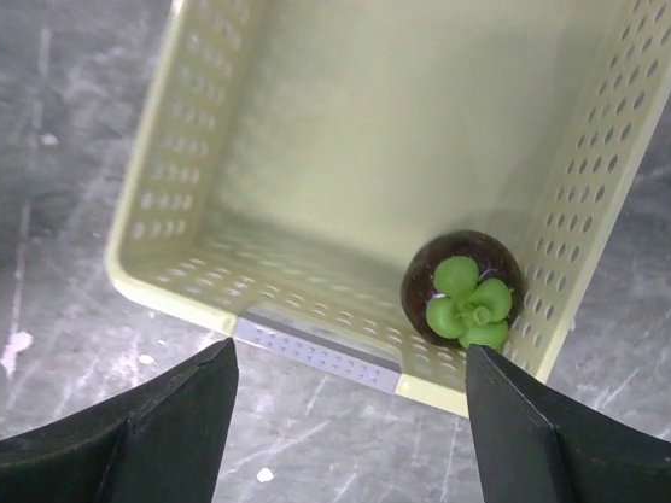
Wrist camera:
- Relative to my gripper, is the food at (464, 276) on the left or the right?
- right
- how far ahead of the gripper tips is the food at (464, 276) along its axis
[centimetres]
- 8.7 cm
